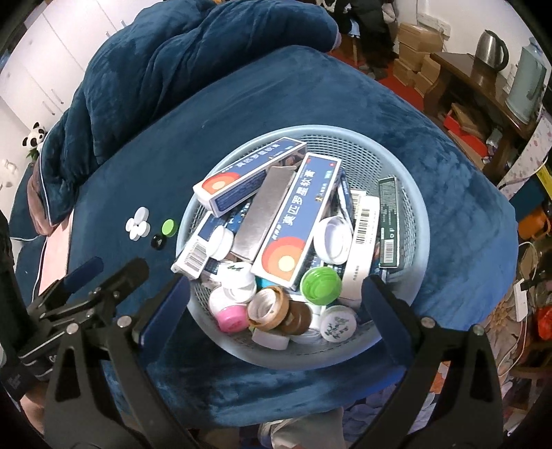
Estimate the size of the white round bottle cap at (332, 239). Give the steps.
True size ≈ 4.0 cm
Opposite edges: (330, 263), (335, 215)
Size in the image = √((335 - 330)² + (263 - 215)²) = 48 px
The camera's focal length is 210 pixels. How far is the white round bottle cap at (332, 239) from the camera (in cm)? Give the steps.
Distance = focal length × true size / size in the image = 210 × 4.0 / 48 = 17.5 cm
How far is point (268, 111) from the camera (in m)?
0.435
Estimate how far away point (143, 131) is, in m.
0.601
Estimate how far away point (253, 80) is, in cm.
53.0
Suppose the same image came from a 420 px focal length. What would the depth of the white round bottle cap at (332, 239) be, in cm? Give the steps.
Distance = focal length × true size / size in the image = 420 × 4.0 / 48 = 35.0 cm
